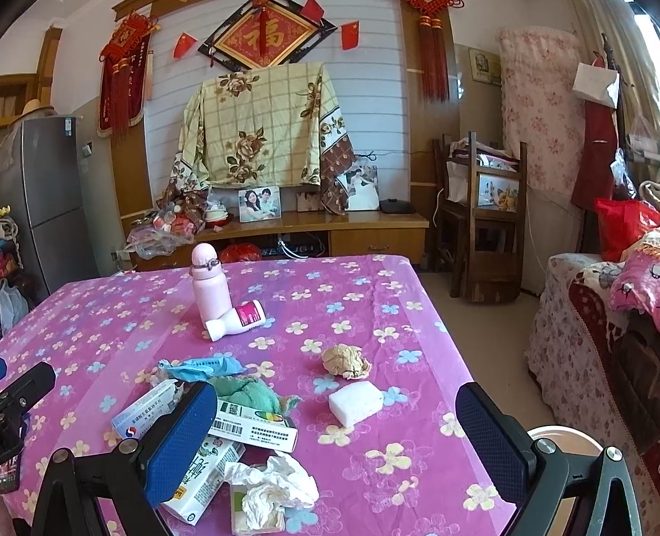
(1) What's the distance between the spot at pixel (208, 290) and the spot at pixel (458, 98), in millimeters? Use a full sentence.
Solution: The distance of the spot at pixel (208, 290) from the spot at pixel (458, 98) is about 1901 mm.
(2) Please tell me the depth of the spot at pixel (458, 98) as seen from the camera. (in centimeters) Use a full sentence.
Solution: The spot at pixel (458, 98) is at a depth of 151.0 cm.
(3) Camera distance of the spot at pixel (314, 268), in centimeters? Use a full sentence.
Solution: The spot at pixel (314, 268) lies at roughly 78.9 cm from the camera.
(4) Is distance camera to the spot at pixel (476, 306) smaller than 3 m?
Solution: yes
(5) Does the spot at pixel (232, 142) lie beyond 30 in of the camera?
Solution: yes
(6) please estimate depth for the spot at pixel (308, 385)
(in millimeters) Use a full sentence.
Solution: The spot at pixel (308, 385) is at a depth of 377 mm.
